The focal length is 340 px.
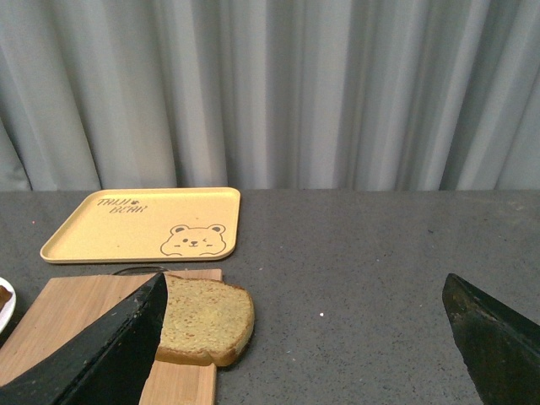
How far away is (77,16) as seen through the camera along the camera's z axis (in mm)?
566

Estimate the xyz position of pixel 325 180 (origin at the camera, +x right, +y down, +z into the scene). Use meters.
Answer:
(0.119, -0.056, 0.733)

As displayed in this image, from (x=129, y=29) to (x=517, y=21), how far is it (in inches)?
25.92

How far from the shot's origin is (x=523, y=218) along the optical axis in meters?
0.627

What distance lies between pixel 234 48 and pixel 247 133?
16.3cm

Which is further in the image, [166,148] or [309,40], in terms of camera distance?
[166,148]

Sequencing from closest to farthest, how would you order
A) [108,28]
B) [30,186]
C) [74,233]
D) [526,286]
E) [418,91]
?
[526,286] → [108,28] → [74,233] → [418,91] → [30,186]

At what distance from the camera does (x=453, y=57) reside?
1.962ft

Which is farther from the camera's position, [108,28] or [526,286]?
[108,28]

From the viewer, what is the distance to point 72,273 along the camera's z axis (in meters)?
0.504

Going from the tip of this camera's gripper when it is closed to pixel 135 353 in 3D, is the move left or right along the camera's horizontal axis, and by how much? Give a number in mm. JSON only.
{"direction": "left", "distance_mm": 40}

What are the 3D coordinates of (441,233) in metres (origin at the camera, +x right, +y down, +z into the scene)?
(0.300, 0.047, 0.586)

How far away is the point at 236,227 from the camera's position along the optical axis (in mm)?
590

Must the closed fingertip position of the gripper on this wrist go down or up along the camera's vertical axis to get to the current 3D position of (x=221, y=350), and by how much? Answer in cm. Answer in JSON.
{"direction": "down", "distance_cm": 12.9}

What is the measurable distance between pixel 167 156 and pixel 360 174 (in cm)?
42.0

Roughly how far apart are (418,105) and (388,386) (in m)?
0.535

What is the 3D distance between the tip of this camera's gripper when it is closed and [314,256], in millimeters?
438

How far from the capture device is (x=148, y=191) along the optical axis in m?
0.713

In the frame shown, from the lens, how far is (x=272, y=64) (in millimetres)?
619

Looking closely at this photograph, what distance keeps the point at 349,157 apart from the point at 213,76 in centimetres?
32.6

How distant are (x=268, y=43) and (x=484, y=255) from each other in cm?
50.8

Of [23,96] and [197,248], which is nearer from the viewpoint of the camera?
[197,248]

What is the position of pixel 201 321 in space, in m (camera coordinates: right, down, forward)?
(-0.080, 0.133, 0.385)

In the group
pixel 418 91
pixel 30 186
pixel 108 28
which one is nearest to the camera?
pixel 108 28

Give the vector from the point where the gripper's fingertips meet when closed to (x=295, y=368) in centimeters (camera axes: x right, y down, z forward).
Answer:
(2.0, 15.5, 26.6)

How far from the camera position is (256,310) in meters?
0.439

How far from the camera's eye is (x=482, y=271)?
498mm
